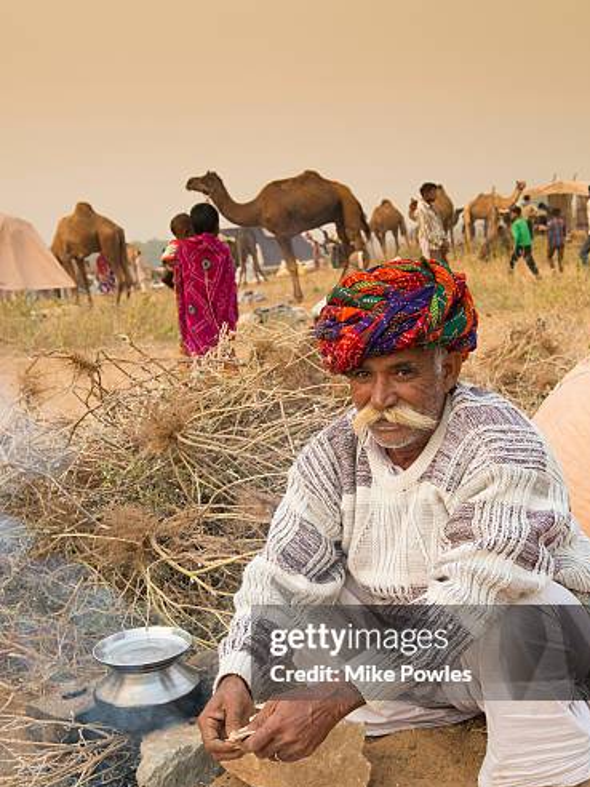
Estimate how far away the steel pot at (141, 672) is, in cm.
254.1
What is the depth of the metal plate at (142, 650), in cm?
268.3
